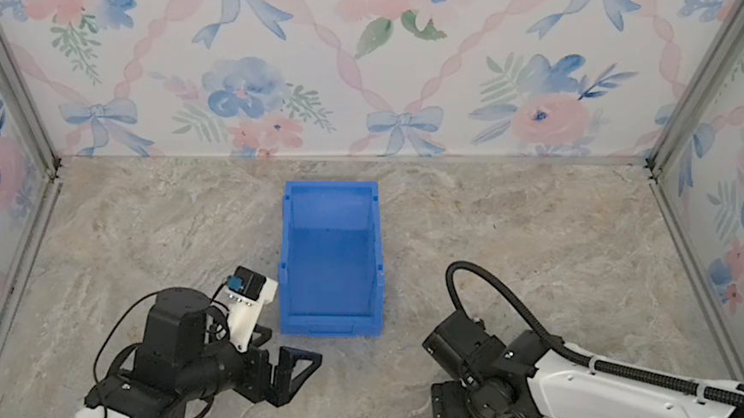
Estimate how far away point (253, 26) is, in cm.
104.4
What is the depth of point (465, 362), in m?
0.707
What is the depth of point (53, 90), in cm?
114.0
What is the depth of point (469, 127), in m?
1.207
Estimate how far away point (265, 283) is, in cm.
74.4
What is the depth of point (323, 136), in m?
1.221
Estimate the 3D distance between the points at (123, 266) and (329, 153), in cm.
44.0
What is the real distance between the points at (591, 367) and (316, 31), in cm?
69.7
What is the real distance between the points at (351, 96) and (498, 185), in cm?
32.1
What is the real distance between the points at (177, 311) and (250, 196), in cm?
55.2
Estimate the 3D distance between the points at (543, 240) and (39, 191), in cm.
94.9
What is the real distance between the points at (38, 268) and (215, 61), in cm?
46.2
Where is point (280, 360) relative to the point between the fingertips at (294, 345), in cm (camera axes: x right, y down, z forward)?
-1.3, 0.0, -9.1
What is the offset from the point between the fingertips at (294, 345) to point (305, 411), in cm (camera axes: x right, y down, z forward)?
1.3, 11.2, 9.3
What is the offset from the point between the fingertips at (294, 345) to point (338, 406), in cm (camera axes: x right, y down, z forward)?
5.9, 10.6, 9.8
